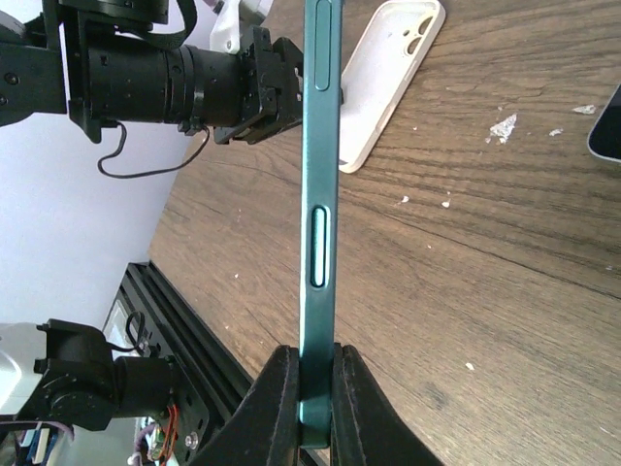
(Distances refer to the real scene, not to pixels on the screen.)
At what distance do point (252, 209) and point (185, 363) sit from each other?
193 millimetres

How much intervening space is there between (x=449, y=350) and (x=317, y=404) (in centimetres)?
16.8

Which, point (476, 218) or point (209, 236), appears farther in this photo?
point (209, 236)

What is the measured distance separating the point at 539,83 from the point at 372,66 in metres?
0.150

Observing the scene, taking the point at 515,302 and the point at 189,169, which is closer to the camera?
the point at 515,302

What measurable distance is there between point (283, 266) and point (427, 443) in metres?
0.189

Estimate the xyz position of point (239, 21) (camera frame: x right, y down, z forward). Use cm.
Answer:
(-5.4, -16.5, 29.3)

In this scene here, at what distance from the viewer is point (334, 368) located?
0.275 ft

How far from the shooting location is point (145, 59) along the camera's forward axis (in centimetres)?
24.2

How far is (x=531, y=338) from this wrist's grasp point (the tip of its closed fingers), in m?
0.154

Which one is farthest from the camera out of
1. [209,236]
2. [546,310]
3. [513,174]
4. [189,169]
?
[189,169]

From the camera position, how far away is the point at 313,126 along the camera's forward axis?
7.7 centimetres

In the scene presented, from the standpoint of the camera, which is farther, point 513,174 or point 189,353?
point 189,353

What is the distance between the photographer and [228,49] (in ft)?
0.967

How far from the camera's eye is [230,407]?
358mm

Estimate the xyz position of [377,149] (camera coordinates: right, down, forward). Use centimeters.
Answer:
(5.7, -6.8, 31.0)

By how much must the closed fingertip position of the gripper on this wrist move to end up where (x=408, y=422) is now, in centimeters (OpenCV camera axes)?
(6.0, 8.2, 13.6)

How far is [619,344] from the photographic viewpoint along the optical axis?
17.1 centimetres

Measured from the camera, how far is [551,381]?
0.185 m

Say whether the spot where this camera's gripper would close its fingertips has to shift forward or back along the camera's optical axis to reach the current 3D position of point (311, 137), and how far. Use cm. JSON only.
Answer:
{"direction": "back", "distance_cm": 1.8}

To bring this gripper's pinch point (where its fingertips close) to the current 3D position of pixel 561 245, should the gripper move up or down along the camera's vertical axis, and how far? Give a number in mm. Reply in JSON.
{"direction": "up", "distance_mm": 28}

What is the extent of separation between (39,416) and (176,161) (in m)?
0.452

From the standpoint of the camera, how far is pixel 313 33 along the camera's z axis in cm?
7.6

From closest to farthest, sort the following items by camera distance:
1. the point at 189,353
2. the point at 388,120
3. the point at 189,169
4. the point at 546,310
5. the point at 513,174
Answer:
the point at 546,310 → the point at 513,174 → the point at 388,120 → the point at 189,353 → the point at 189,169

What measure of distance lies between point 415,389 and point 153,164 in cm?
58.2

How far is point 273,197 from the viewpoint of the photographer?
401 millimetres

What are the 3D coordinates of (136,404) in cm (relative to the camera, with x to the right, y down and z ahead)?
(-17.7, 17.6, 38.6)
